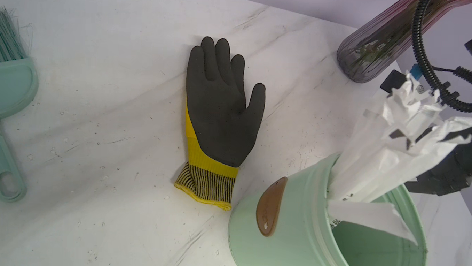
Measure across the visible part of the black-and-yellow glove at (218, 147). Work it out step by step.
Real span: about 22.0 cm
Edges: (213, 204), (229, 51)
Apparent span = sqrt((229 - 213)^2 + (204 - 51)^2) = 154 px
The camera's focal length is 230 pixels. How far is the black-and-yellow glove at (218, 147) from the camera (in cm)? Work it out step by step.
Depth = focal length * real span / apparent span = 230 * 22.0 / 154 = 32.9 cm
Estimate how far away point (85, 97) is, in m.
0.27
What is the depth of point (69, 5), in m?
0.30
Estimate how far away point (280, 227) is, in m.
0.20
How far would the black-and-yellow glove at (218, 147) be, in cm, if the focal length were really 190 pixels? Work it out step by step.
Depth = focal length * real span / apparent span = 190 * 22.0 / 154 = 27.1 cm
